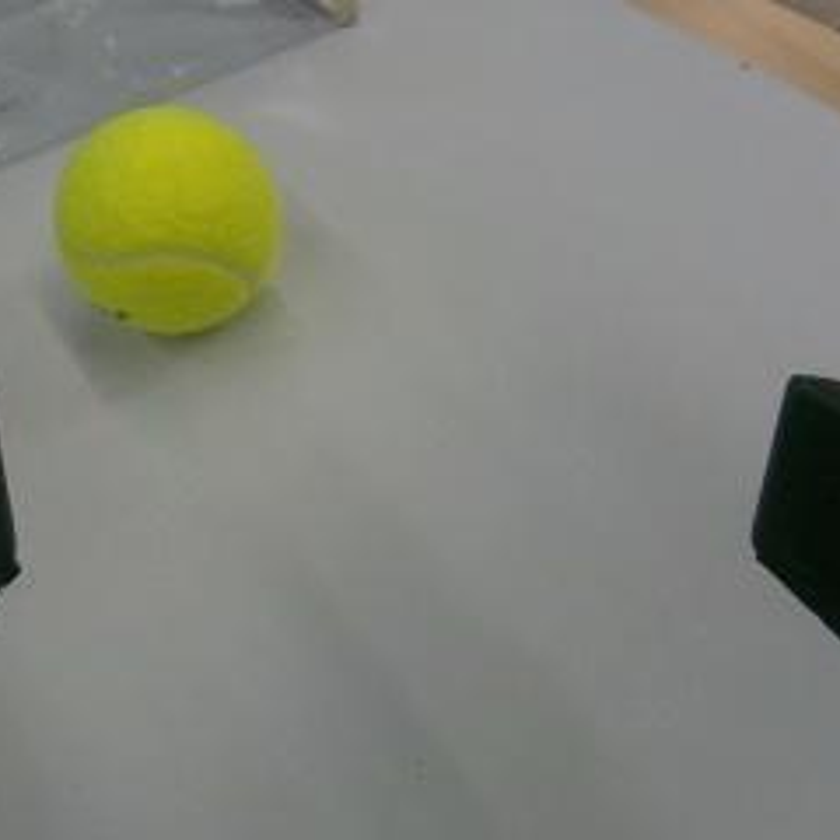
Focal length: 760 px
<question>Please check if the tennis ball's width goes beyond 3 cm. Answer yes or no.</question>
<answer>Yes.</answer>
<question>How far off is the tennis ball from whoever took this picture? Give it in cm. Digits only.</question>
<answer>20.0</answer>
